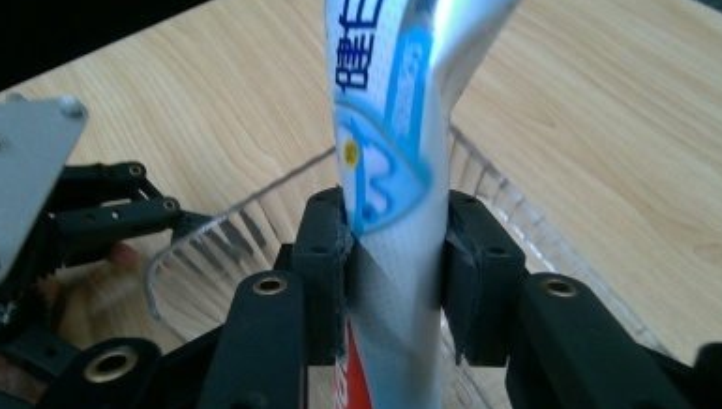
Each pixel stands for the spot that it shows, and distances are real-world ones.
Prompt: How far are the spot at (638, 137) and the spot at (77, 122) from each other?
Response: 28.2 centimetres

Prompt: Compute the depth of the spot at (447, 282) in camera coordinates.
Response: 8.5 centimetres

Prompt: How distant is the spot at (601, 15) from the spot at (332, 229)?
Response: 32.4 centimetres

